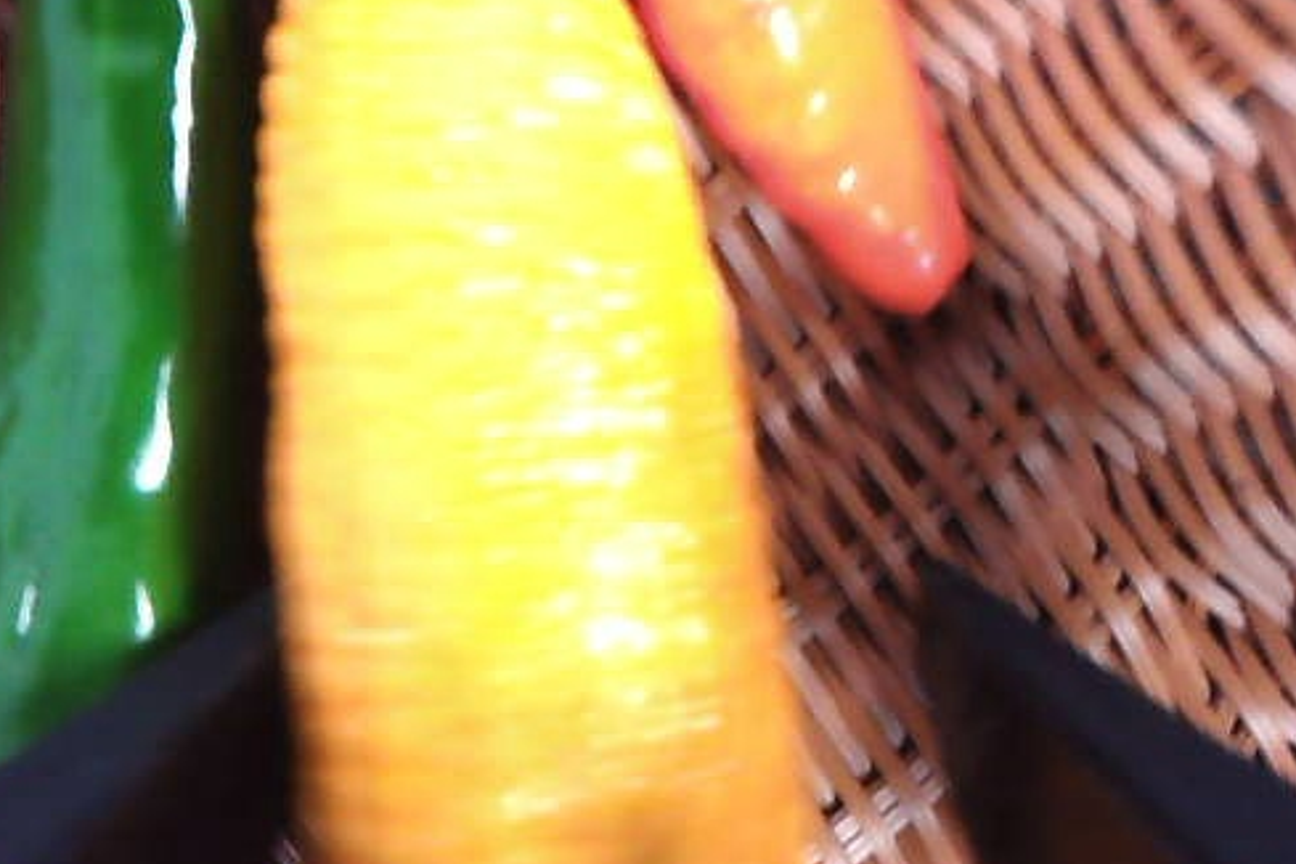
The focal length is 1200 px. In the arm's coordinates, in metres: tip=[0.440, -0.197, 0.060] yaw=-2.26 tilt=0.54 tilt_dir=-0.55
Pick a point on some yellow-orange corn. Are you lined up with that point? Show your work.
Yellow-orange corn: at (510, 473)
Spot straight below the gripper: (631, 600)
Gap right in the picture ≈ -0.007 m
Gap up in the picture ≈ 0.012 m
Picture right, in the arm's axes = (cos(yaw), sin(yaw)) = (cos(-2.26), sin(-2.26)) = (-0.636, -0.772)
Picture up, in the arm's axes = (-sin(yaw), cos(yaw)) = (0.772, -0.636)
Move = gap right × picture right + gap up × picture up = -0.007 × (-0.636, -0.772) + 0.012 × (0.772, -0.636) = (0.014, -0.002) m
Target = tip + move = (0.440, -0.197) + (0.014, -0.002) = (0.454, -0.199) m
Length of the move = √(0.014² + (-0.002)²) = 0.014 m
Lined up (within 0.02 m)? 0.014 < 0.02, so yes
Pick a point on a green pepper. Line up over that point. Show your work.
Green pepper: at (86, 261)
Spot straight below the gripper: (631, 600)
Gap right in the picture ≈ -0.052 m
Gap up in the picture ≈ 0.033 m
Picture right, in the arm's axes = (cos(yaw), sin(yaw)) = (cos(-2.26), sin(-2.26)) = (-0.636, -0.772)
Picture up, in the arm's axes = (-sin(yaw), cos(yaw)) = (0.772, -0.636)
Move = gap right × picture right + gap up × picture up = -0.052 × (-0.636, -0.772) + 0.033 × (0.772, -0.636) = (0.059, 0.019) m
Target = tip + move = (0.440, -0.197) + (0.059, 0.019) = (0.499, -0.178) m
Length of the move = √(0.059² + 0.019²) = 0.062 m
Lined up before moving (within 0.02 m)? 0.062 ≥ 0.02, so no
